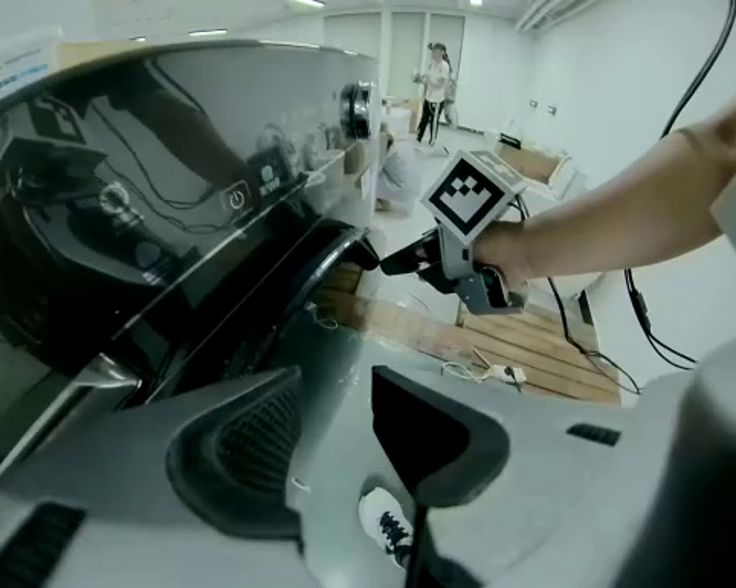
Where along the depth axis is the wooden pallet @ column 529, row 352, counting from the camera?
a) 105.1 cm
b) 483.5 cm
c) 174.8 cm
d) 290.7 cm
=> a)
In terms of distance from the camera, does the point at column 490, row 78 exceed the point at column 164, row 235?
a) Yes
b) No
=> a)
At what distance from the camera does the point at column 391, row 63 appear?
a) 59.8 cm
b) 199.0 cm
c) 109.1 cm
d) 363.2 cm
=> d)
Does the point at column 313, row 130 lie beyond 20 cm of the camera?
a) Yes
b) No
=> b)
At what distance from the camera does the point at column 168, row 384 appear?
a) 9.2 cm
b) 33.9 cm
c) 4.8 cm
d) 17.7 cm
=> a)
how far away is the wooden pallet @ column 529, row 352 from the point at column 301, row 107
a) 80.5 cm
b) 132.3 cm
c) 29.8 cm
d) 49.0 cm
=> b)
